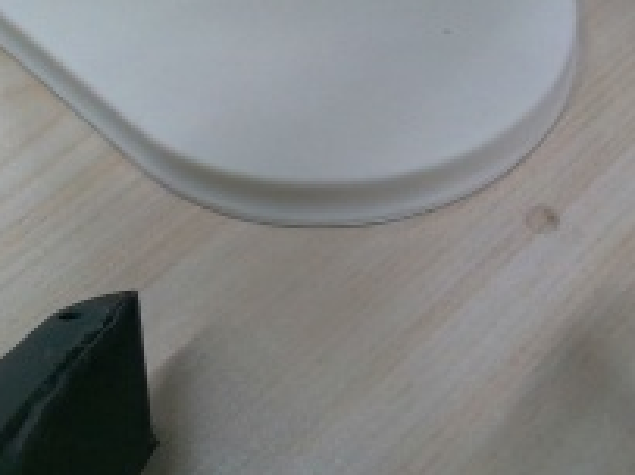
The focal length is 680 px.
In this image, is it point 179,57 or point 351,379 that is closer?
point 351,379

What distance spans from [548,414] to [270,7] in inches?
3.91

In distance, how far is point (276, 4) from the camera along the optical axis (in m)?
0.148

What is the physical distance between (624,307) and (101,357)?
0.285ft

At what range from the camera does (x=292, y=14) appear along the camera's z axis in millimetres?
147

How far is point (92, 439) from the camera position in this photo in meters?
0.074

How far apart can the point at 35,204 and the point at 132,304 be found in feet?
0.177

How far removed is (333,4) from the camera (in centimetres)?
14.8

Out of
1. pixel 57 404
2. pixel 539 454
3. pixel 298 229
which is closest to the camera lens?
pixel 57 404

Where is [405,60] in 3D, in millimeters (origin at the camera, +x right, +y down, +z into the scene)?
(18, -35, 139)

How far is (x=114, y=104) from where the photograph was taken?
0.134m

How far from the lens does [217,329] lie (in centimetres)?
11.6

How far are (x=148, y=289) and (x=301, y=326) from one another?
1.11 inches

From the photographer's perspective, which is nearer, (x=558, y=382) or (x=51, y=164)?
(x=558, y=382)

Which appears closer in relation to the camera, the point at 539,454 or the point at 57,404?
the point at 57,404

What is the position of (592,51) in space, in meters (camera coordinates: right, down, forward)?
(0.060, -0.040, 0.149)

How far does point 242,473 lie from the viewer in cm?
10.2

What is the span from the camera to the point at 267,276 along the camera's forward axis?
121mm

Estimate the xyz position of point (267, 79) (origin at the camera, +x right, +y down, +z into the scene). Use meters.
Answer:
(-0.010, -0.031, 0.137)

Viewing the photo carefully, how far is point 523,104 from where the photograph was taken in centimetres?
13.4

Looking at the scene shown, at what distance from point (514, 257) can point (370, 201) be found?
0.028 meters

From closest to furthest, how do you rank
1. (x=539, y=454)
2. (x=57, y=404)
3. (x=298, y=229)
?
(x=57, y=404)
(x=539, y=454)
(x=298, y=229)
